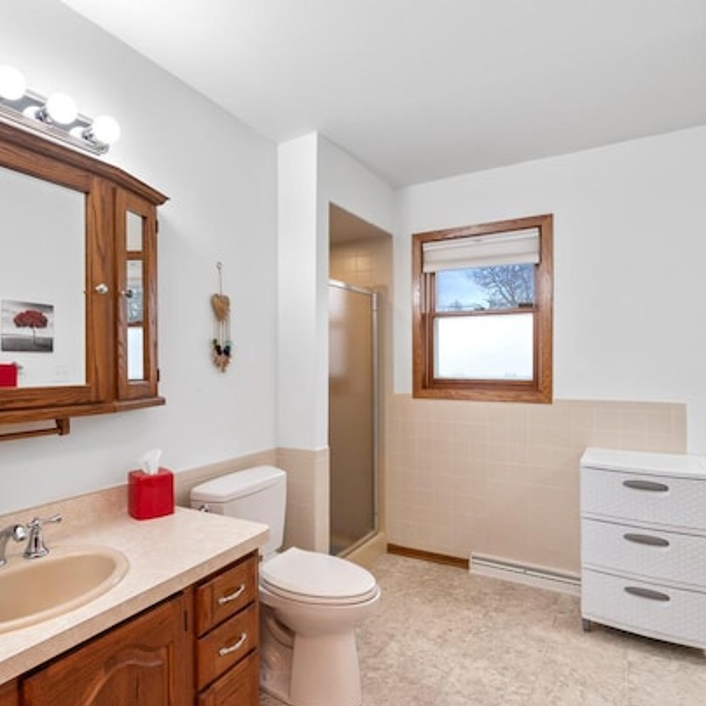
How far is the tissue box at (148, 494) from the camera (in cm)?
174.8
